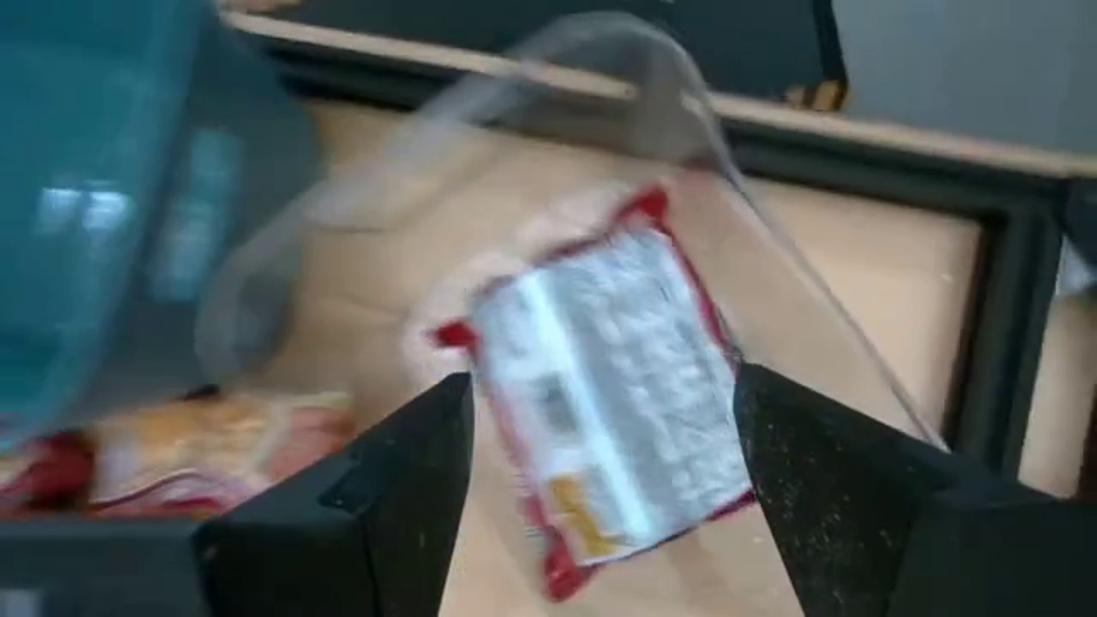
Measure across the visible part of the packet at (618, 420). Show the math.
True span: about 12.4 cm
Endpoints: (546, 255), (670, 537)
Apparent span = sqrt((670 - 546)^2 + (537 - 255)^2) = 308 px
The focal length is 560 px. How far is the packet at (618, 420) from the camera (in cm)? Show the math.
Depth = focal length * true span / apparent span = 560 * 12.4 / 308 = 22.5 cm
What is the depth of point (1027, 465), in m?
0.23
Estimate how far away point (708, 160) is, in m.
0.26
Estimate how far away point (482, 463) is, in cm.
26.8
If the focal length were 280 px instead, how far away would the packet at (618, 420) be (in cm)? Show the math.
Depth = focal length * true span / apparent span = 280 * 12.4 / 308 = 11.3 cm
